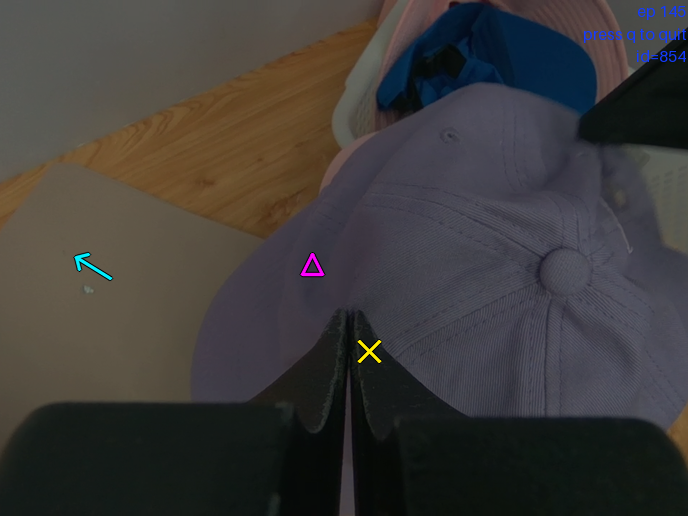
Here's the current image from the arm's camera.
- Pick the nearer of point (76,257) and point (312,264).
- point (312,264)
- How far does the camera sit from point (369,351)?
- 10.6 centimeters
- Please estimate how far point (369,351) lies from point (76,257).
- 34.8 centimeters
